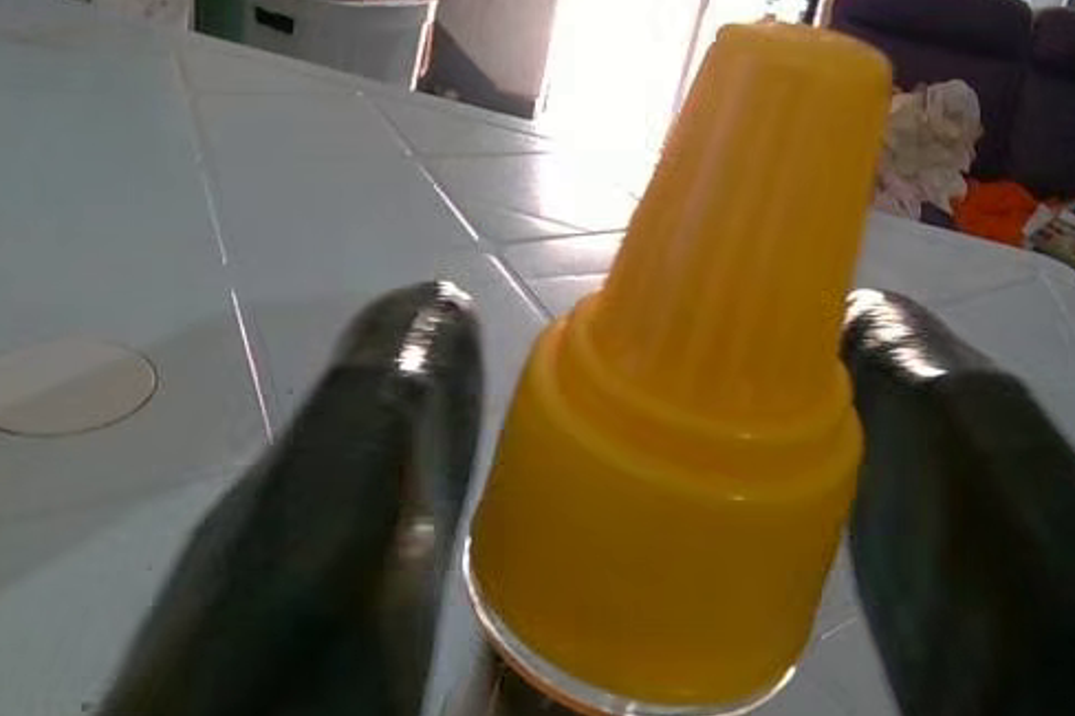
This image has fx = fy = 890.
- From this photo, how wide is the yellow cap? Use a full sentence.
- The physical width of the yellow cap comes out to 2.4 centimetres.
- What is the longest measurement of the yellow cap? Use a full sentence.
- Physically, the yellow cap is about 5.3 centimetres in length.
